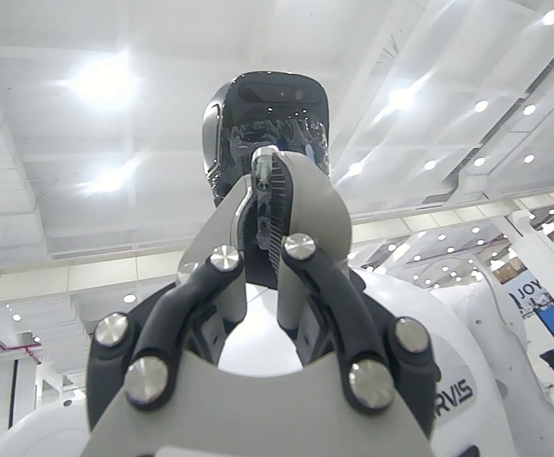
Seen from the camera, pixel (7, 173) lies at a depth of 2.84 m.
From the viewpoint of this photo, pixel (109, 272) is 4.18 m away.
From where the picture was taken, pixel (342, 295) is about 0.08 m away.
